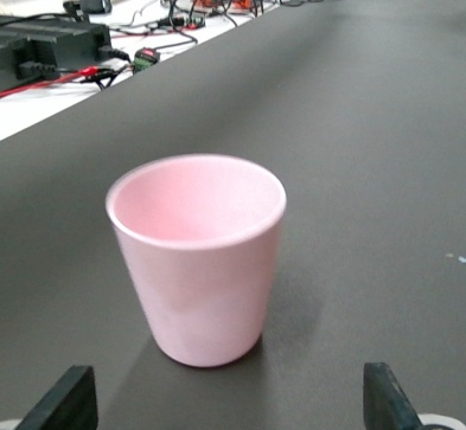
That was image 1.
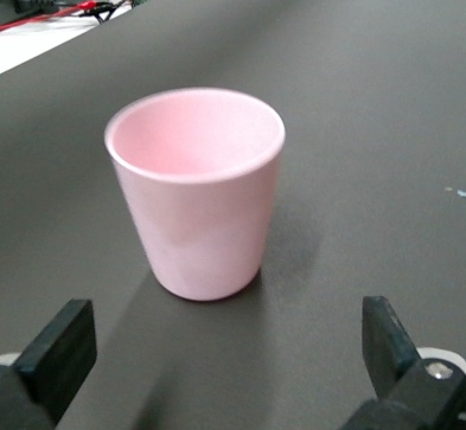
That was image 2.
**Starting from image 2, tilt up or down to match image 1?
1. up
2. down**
1

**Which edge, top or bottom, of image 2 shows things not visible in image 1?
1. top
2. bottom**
2

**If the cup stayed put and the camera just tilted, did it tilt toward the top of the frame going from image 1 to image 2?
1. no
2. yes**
1

